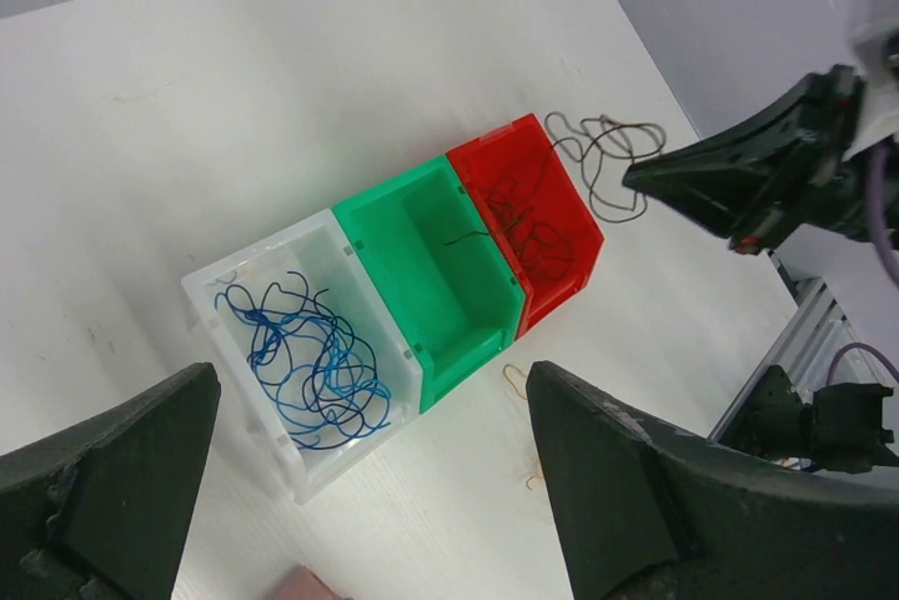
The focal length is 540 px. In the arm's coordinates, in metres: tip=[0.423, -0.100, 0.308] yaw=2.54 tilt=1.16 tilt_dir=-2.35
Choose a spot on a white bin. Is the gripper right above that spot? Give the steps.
White bin: at (309, 249)
Going straight down, the gripper lands at: (225, 413)
Gap right in the image ≈ 0.052 m
Gap up in the image ≈ 0.126 m
Image right, in the arm's axes = (cos(yaw), sin(yaw)) = (cos(2.54), sin(2.54)) = (-0.824, 0.566)
Image up, in the arm's axes = (-sin(yaw), cos(yaw)) = (-0.566, -0.824)
Move = gap right × image right + gap up × image up = 0.052 × (-0.824, 0.566) + 0.126 × (-0.566, -0.824) = (-0.114, -0.074) m
New position = tip + move = (0.423, -0.100) + (-0.114, -0.074) = (0.309, -0.174) m
Distance to move = √((-0.114)² + (-0.074)²) = 0.136 m
Lined up (within 0.02 m)? 0.136 ≥ 0.02, so no
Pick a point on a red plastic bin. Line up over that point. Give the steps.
Red plastic bin: at (536, 218)
Going straight down, the gripper lands at: (225, 413)
Gap right in the image ≈ 0.292 m
Gap up in the image ≈ 0.196 m
Image right, in the arm's axes = (cos(yaw), sin(yaw)) = (cos(2.54), sin(2.54)) = (-0.824, 0.566)
Image up, in the arm's axes = (-sin(yaw), cos(yaw)) = (-0.566, -0.824)
Move = gap right × image right + gap up × image up = 0.292 × (-0.824, 0.566) + 0.196 × (-0.566, -0.824) = (-0.352, 0.004) m
New position = tip + move = (0.423, -0.100) + (-0.352, 0.004) = (0.071, -0.096) m
Distance to move = √((-0.352)² + 0.004²) = 0.352 m
Lined up before the move (within 0.02 m)? 0.352 ≥ 0.02, so no
